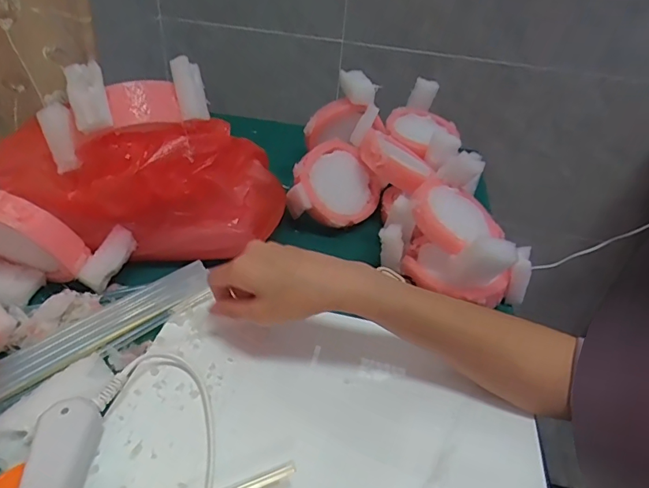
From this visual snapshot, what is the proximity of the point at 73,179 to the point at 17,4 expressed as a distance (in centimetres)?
36.8

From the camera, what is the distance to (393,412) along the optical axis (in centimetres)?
33.7

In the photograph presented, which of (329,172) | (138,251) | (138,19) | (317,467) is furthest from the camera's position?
(138,19)

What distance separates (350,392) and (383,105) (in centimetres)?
97.2

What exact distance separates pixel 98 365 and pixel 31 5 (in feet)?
1.753

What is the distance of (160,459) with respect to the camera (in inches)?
11.63

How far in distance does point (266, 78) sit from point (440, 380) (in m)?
0.889

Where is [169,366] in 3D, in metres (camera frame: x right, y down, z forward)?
(-0.117, 0.092, 0.349)

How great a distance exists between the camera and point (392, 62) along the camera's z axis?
1.035 meters

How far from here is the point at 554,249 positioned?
1233 millimetres

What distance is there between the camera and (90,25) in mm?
657

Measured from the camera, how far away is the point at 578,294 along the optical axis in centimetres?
125.7

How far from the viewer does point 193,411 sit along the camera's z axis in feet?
1.067

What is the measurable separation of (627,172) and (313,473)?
1052 millimetres

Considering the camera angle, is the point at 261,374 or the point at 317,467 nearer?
the point at 317,467

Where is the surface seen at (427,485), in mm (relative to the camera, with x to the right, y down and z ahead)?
(67, 156, 299)

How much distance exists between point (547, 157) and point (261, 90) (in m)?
0.665

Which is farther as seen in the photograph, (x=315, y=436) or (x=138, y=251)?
(x=138, y=251)

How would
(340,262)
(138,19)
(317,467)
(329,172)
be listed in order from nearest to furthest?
(317,467), (340,262), (329,172), (138,19)

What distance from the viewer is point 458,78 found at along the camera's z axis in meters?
1.019

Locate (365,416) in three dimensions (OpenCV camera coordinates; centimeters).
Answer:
(2.9, 12.3, 33.0)

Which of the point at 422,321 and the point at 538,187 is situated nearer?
the point at 422,321

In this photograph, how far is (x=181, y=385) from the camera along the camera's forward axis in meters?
0.339
